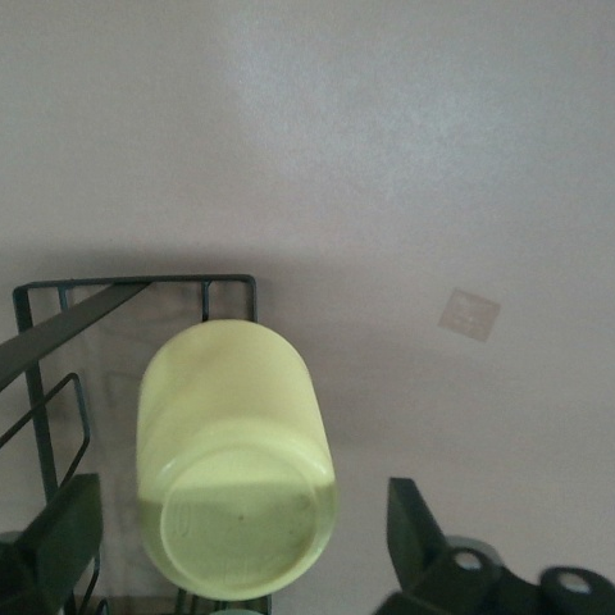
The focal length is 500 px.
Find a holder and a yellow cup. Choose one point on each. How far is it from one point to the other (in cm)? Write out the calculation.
Holder: pixel (126, 288), depth: about 26.3 cm
Yellow cup: pixel (233, 473), depth: about 13.8 cm
Gap across the image: about 9.0 cm
Depth gap = 26.3 - 13.8 = 12.5 cm
Distance = sqrt(gap across the image^2 + depth gap^2) = sqrt(9.0^2 + 12.5^2) = 15.4 cm
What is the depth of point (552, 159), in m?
0.261
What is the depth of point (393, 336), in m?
0.283
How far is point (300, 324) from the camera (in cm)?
28.2
